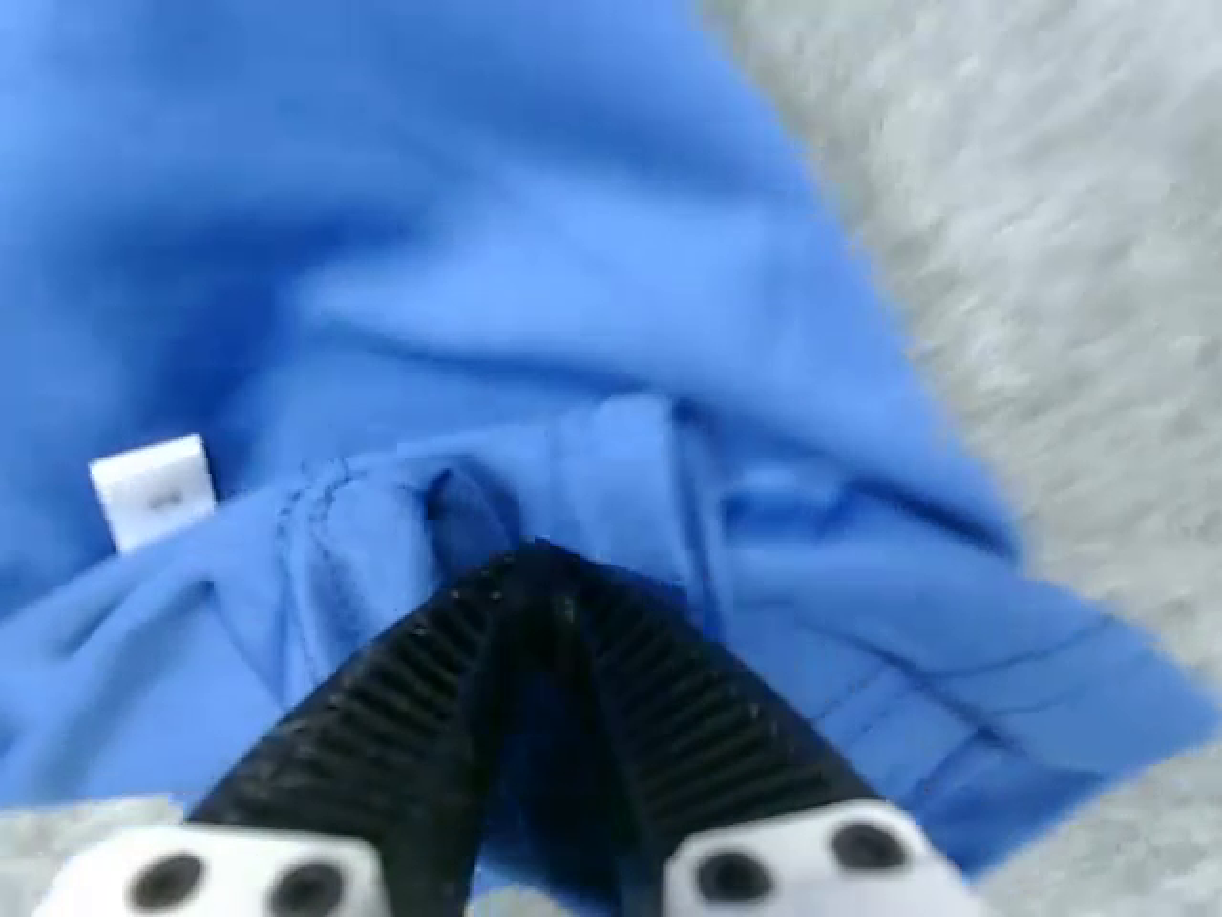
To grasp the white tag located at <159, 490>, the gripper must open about 1.8 centimetres.
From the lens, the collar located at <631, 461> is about 12.8 centimetres away.
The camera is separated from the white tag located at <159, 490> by 13.5 centimetres.
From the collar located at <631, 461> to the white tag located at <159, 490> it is 7.3 centimetres.
